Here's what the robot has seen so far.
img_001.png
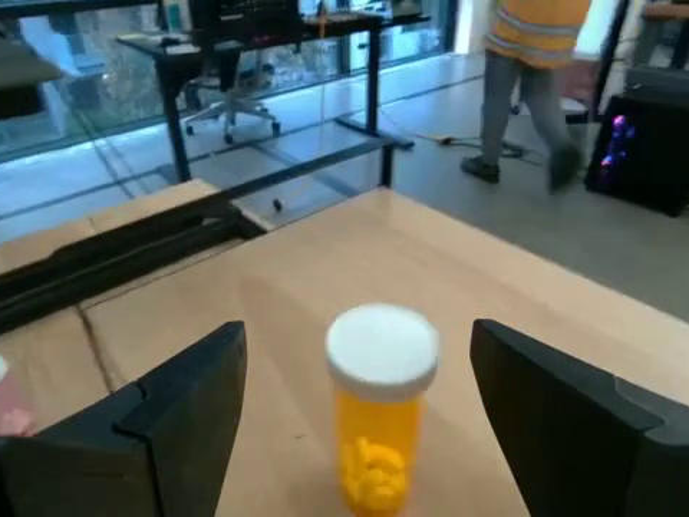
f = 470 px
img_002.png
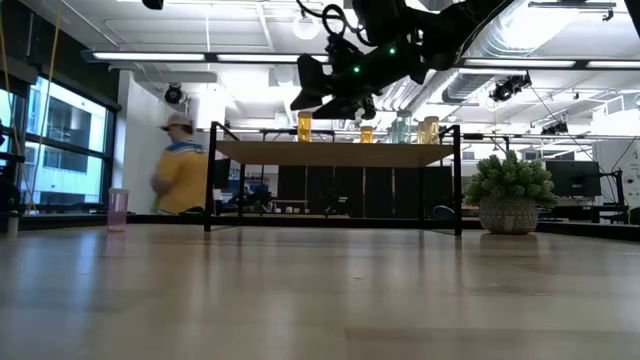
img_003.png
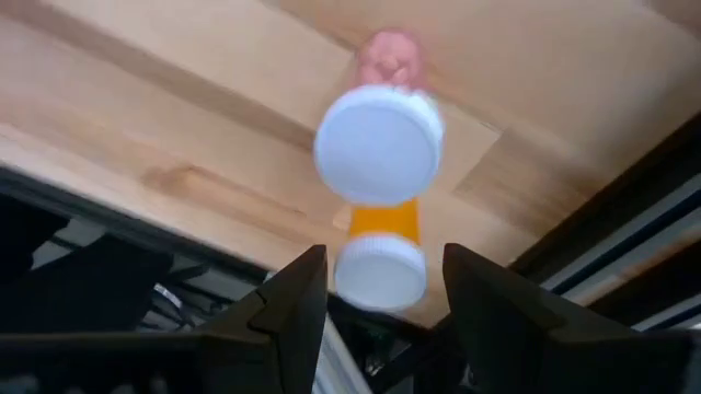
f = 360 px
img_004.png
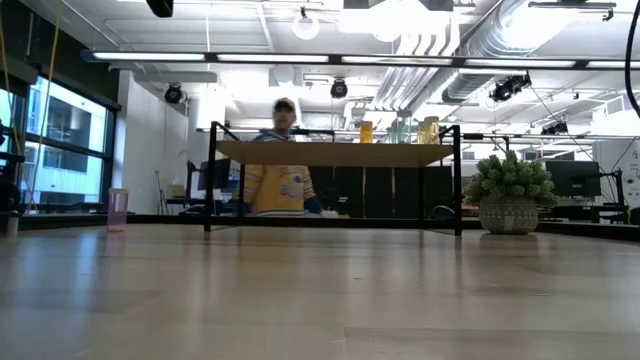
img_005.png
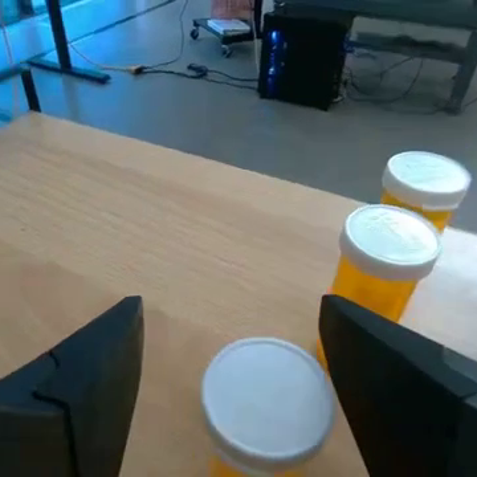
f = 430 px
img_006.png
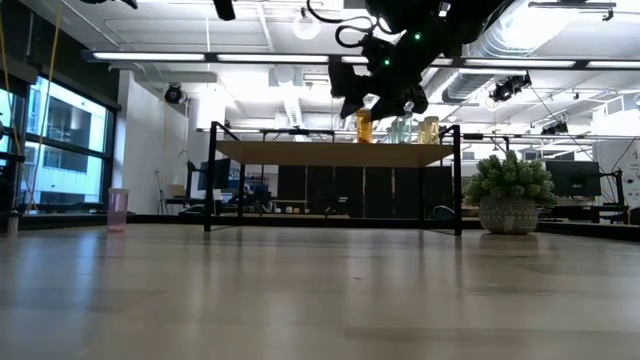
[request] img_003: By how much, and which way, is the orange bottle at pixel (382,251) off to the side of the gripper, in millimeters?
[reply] left 4
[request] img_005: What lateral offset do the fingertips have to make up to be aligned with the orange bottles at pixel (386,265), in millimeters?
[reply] right 41
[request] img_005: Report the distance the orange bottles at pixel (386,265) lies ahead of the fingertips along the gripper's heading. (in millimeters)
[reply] 13
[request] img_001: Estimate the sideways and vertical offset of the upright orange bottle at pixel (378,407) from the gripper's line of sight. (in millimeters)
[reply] right 3; down 15
